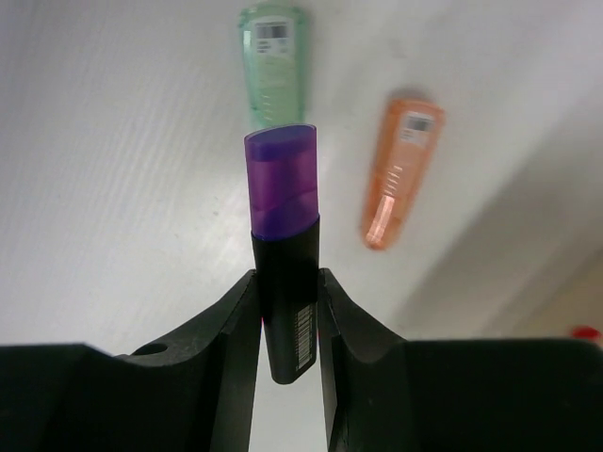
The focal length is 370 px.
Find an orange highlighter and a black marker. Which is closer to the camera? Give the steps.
Orange highlighter: at (413, 124), depth ≈ 18.3 cm
Black marker: at (279, 153), depth ≈ 11.0 cm
Comparison: 11.0 < 18.3
Closer to the camera: black marker
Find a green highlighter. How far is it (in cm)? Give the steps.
Position in the image: (273, 27)
Opposite edges: (244, 65), (304, 65)
Span in the image = 304 - 244 = 60 px
Actual span ≈ 2.7 cm
Distance from the camera = focal length × actual span / span in the image = 370 × 2.7 / 60 = 16.7 cm
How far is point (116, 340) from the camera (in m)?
0.236
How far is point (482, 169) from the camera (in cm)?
21.3
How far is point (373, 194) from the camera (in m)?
0.201
